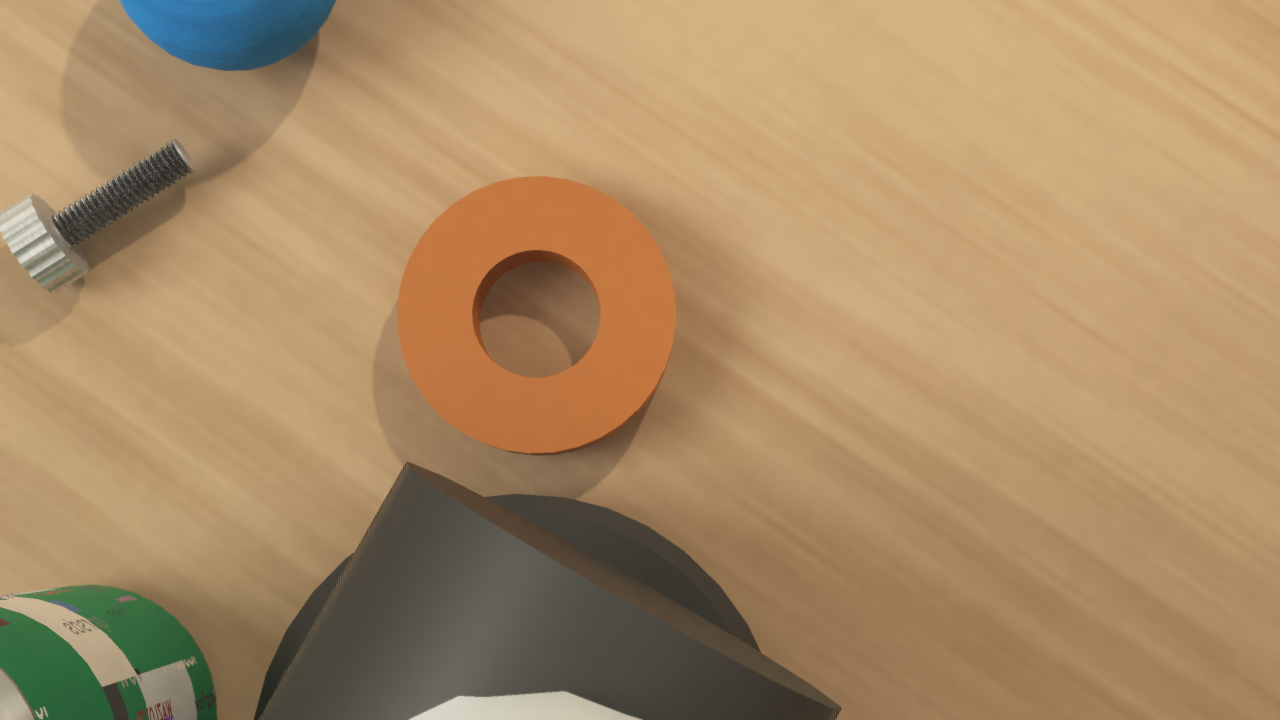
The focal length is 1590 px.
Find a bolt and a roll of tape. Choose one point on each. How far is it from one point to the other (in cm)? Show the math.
Bolt: pixel (64, 231), depth ~ 40.0 cm
Roll of tape: pixel (503, 244), depth ~ 39.6 cm
Difference in the image plane ~ 11.1 cm
Depth difference = 40.0 - 39.6 = 0.4 cm
Straight-line distance = sqrt(difference in the image plane**2 + depth difference**2) = sqrt(11.1**2 + 0.4**2) = 11.1 cm
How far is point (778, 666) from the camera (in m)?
0.323
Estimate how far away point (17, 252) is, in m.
0.391
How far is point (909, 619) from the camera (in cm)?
40.6
